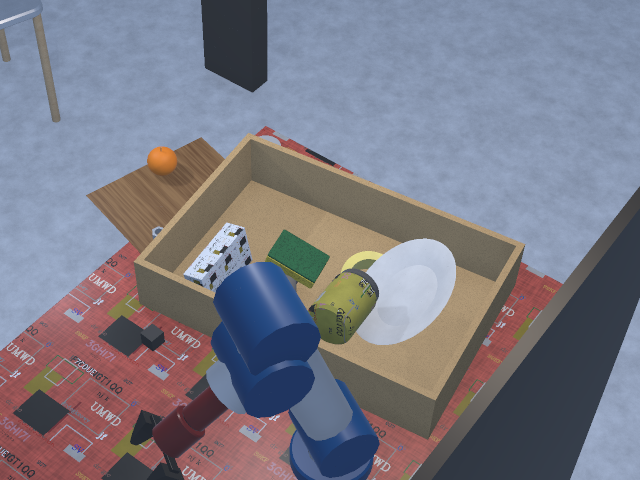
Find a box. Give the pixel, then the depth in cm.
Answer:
(220, 257), 206.7 cm

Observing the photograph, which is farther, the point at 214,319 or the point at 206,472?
the point at 214,319

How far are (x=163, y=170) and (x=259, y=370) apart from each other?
899mm

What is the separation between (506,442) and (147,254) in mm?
763

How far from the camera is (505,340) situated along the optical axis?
2075 mm

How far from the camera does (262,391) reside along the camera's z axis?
1.518 meters

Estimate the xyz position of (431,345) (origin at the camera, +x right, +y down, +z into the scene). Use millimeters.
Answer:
(205, 194, 2058)

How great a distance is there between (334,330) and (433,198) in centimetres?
166.6

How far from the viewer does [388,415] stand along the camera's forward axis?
6.351 feet

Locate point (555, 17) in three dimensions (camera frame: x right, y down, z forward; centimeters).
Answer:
(88.3, -83.5, 419.3)

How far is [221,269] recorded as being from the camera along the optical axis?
6.824 feet

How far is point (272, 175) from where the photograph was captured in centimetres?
228.8

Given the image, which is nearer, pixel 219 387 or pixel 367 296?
pixel 219 387

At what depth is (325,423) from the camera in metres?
1.716

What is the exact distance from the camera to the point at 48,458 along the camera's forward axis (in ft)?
6.160

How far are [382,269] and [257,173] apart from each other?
0.400 metres

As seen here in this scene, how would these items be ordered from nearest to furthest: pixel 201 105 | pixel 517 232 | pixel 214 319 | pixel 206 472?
pixel 206 472
pixel 214 319
pixel 517 232
pixel 201 105

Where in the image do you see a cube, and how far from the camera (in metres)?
(152, 337), 2.017 metres

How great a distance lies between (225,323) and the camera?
1517mm
